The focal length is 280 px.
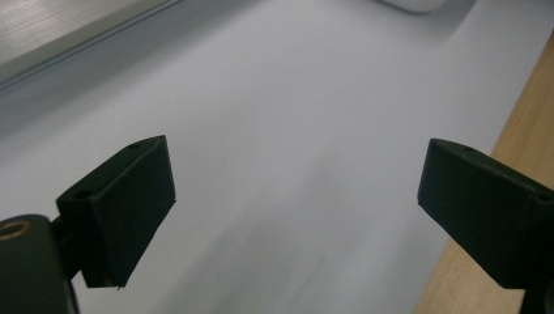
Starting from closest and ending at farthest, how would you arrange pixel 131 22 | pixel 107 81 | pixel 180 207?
pixel 180 207, pixel 107 81, pixel 131 22

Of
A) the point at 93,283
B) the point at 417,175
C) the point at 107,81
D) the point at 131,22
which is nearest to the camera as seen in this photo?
the point at 93,283

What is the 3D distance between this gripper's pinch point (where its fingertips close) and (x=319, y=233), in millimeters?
45

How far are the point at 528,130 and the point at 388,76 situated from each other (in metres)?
0.101

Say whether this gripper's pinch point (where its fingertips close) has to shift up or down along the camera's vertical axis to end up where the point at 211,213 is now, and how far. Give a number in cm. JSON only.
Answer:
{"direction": "down", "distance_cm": 2.2}

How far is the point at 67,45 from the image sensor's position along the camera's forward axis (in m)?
0.190

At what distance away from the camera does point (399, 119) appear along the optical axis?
0.186 m

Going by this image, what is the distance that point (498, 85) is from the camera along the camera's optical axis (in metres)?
0.211

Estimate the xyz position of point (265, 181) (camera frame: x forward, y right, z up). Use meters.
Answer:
(0.156, -0.005, -0.014)

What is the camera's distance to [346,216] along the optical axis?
148 millimetres

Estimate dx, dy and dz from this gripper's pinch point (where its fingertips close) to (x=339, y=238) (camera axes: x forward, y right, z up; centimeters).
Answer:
(2.9, 2.1, -3.4)

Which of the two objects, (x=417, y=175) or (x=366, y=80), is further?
(x=366, y=80)

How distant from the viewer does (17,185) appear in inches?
5.70

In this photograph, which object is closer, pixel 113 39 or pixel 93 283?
pixel 93 283

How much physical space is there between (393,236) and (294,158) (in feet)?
0.218

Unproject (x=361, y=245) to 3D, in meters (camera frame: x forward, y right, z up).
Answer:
(0.140, 0.042, -0.044)

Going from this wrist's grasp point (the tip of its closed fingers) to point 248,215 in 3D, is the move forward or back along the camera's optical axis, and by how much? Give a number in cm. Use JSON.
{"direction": "forward", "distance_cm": 3.2}

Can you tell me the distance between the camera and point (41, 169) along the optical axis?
0.493ft

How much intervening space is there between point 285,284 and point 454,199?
80 mm

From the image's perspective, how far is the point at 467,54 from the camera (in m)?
0.228

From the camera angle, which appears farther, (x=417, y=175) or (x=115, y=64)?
(x=115, y=64)

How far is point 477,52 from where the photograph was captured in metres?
0.230

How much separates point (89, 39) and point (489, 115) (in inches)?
11.27

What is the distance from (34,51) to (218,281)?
185 millimetres

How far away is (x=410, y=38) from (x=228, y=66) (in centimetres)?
15.3

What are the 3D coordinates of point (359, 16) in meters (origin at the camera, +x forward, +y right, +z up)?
(0.245, 0.073, 0.122)

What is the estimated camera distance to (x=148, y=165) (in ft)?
0.274
